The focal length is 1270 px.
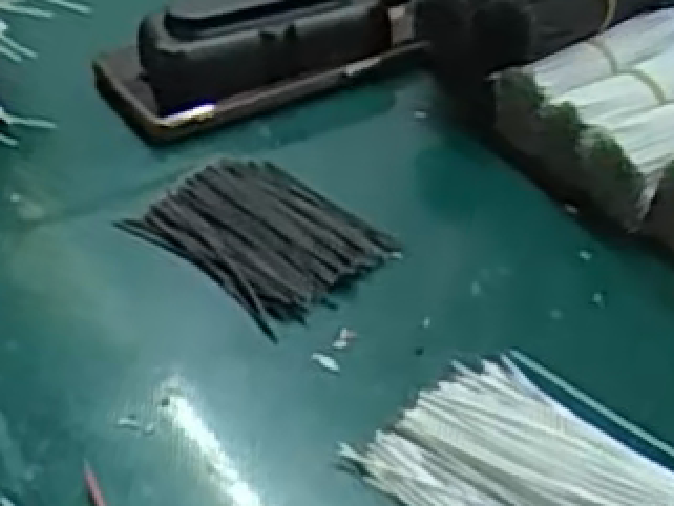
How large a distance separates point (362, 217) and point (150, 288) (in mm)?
85

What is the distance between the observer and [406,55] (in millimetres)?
541

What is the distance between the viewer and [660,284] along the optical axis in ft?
1.435

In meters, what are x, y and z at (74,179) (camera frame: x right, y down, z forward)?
(-0.105, -0.029, 0.510)

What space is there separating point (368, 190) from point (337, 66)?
0.081 meters

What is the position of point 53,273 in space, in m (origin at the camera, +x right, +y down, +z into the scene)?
(-0.104, 0.008, 0.466)

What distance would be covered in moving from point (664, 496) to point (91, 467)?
168 mm

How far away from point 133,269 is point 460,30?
0.166 metres

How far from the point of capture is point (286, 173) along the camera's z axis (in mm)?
511

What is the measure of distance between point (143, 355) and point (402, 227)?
0.364ft

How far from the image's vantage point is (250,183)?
1.606 feet

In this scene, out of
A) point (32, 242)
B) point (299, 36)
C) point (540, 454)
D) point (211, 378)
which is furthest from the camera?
point (299, 36)

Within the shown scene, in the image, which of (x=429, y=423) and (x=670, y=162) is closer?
(x=429, y=423)

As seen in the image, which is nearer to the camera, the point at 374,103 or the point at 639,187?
the point at 639,187

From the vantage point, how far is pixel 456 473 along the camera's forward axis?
37.0 cm

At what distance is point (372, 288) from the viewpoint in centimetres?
44.8

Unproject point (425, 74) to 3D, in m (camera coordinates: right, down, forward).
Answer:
(0.038, -0.076, 0.541)

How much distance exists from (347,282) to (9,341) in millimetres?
117

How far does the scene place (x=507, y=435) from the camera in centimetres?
37.7

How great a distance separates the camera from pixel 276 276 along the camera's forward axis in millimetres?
446

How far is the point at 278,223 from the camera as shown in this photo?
0.465 metres

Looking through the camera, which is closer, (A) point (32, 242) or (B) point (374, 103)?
(A) point (32, 242)

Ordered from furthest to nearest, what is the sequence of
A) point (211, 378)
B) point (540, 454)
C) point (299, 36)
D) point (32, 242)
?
point (299, 36)
point (32, 242)
point (211, 378)
point (540, 454)
